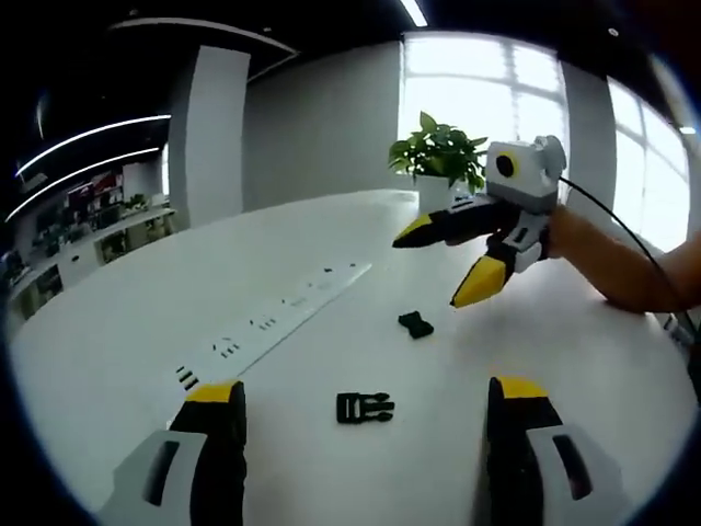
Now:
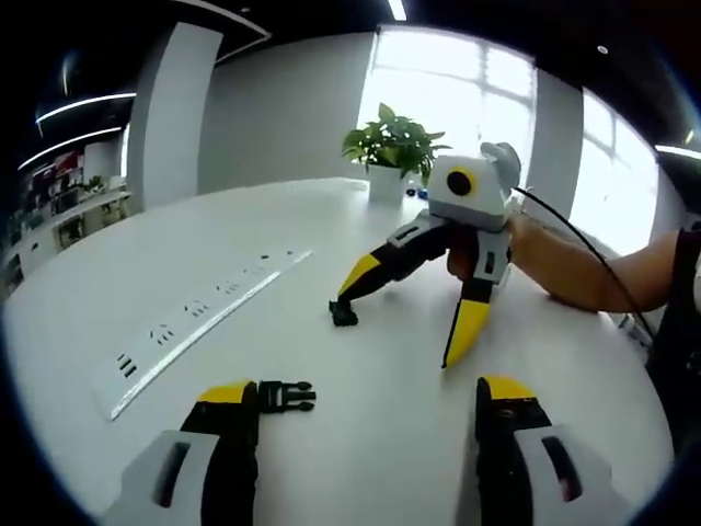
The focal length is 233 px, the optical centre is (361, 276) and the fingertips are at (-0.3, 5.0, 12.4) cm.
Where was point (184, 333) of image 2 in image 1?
[251, 346]
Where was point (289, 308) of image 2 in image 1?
[361, 321]
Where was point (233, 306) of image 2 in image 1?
[302, 318]
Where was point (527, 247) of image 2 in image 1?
[577, 242]
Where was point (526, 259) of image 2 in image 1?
[575, 253]
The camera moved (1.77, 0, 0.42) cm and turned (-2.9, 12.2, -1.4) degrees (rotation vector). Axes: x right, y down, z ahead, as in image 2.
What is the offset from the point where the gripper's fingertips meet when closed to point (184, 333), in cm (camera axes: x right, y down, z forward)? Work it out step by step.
Match in image 1: (251, 346)
Lens distortion: too large to triangulate
Estimated depth ≈ 13.8 cm
Right of the camera ≈ -13.7 cm
Down from the camera ≈ 4.5 cm
From the fingertips = (right, down, depth) - fingertips = (-13.7, 4.5, 13.8) - (-0.3, 5.0, 12.4) = (-13.4, -0.5, 1.4) cm
If I closed now, would that point be between the fingertips? no
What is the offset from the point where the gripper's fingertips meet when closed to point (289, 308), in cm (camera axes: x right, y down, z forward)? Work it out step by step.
Match in image 1: (361, 321)
Lens distortion: too large to triangulate
Estimated depth ≈ 19.2 cm
Right of the camera ≈ -6.1 cm
Down from the camera ≈ 2.8 cm
From the fingertips = (right, down, depth) - fingertips = (-6.1, 2.8, 19.2) - (-0.3, 5.0, 12.4) = (-5.8, -2.2, 6.8) cm
If I closed now, would that point be between the fingertips? no
